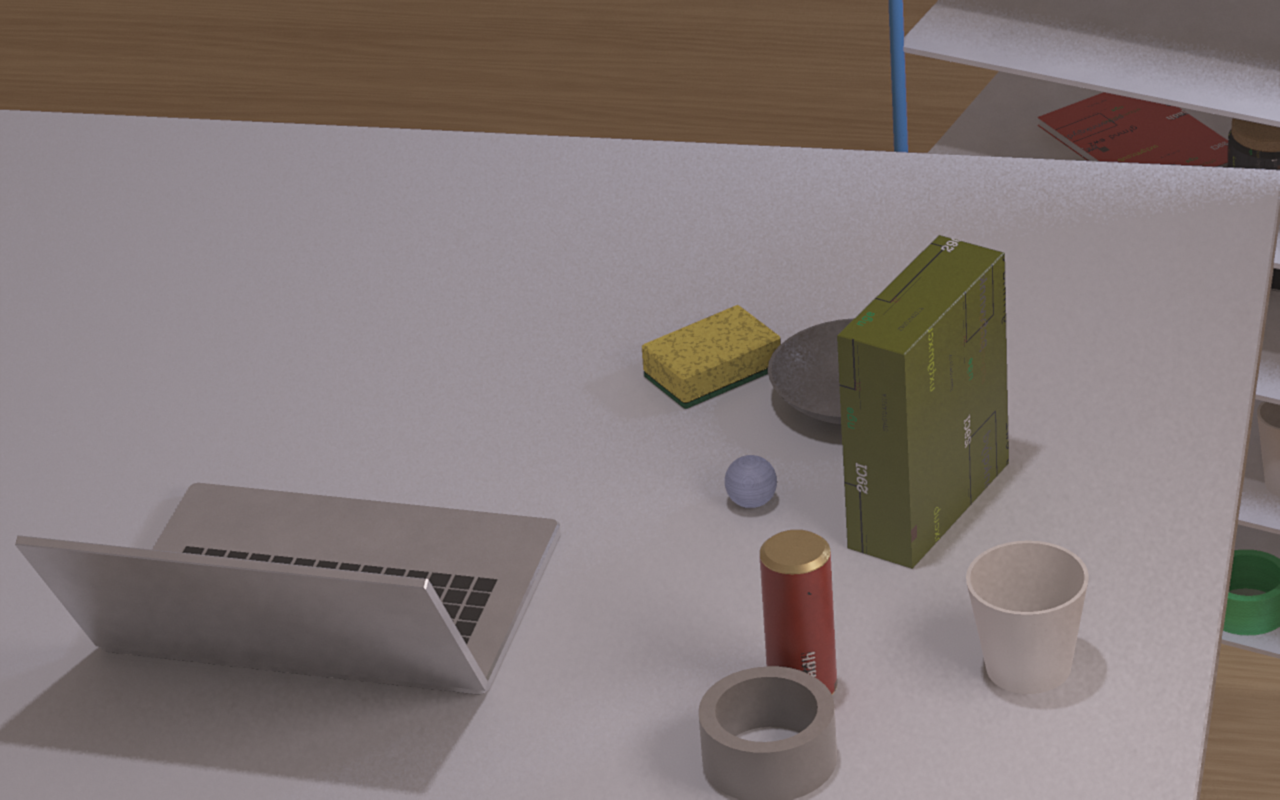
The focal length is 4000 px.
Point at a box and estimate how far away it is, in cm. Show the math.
Pixel: (924, 400)
Opposite edges: (920, 253), (926, 553)
Size in the image = √((926 − 920)² + (553 − 253)²) = 300 px
Real size ≈ 23.8 cm
Distance = focal length × real size / size in the image = 4000 × 23.8 / 300 = 317.3 cm
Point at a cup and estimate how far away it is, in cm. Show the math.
Pixel: (1027, 612)
Opposite edges: (1005, 689), (1034, 541)
Size in the image = √((1034 − 1005)² + (689 − 541)²) = 151 px
Real size ≈ 11.5 cm
Distance = focal length × real size / size in the image = 4000 × 11.5 / 151 = 304.6 cm
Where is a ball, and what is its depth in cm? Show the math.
Pixel: (750, 481)
Opposite edges: (724, 481), (776, 481)
Size in the image = 776 − 724 = 52 px
Real size ≈ 4.2 cm
Distance = focal length × real size / size in the image = 4000 × 4.2 / 52 = 323.1 cm
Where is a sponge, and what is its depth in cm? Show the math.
Pixel: (709, 356)
Opposite edges: (651, 382), (772, 330)
Size in the image = √((772 − 651)² + (382 − 330)²) = 132 px
Real size ≈ 11.2 cm
Distance = focal length × real size / size in the image = 4000 × 11.2 / 132 = 339.4 cm
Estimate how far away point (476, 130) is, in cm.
543.1
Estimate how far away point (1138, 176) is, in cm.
361.4
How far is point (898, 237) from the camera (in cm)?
355.7
